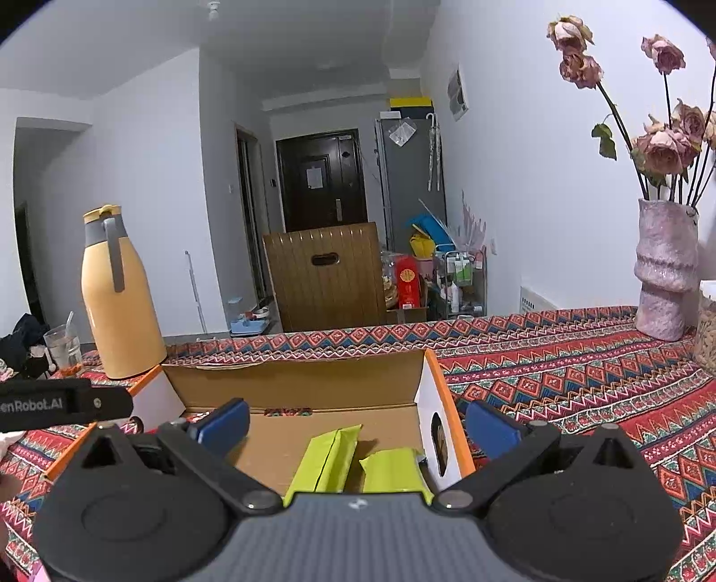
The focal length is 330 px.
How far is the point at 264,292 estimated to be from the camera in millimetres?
3836

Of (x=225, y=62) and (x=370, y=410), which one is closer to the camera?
(x=370, y=410)

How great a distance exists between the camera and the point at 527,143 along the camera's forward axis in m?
1.08

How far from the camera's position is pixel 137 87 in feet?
6.52

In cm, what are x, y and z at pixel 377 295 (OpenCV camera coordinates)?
(6.3, -9.6, 115.3)

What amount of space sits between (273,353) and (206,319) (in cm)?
252.4

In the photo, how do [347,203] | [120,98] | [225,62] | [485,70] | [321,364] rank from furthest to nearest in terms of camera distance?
[347,203] > [225,62] > [120,98] > [485,70] > [321,364]

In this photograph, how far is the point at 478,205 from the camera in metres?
1.88

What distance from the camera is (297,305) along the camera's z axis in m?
1.10

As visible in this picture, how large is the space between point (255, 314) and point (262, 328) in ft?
0.88

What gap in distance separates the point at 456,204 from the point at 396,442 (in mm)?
2465

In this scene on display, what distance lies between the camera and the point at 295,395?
1.199 ft

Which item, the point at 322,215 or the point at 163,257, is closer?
the point at 163,257

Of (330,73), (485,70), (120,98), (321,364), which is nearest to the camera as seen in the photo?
(321,364)

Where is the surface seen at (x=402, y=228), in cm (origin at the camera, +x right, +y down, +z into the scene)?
(38.9, -84.4, 287.4)

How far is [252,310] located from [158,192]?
1.55 m

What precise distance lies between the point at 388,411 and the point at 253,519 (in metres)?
0.32

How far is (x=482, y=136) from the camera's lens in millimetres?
1570

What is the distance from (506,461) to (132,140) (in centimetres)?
342.1

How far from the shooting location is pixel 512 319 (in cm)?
56.0

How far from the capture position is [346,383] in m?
0.36

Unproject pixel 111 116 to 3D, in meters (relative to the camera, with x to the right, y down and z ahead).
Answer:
(-2.397, -1.996, 2.055)

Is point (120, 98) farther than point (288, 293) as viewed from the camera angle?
Yes
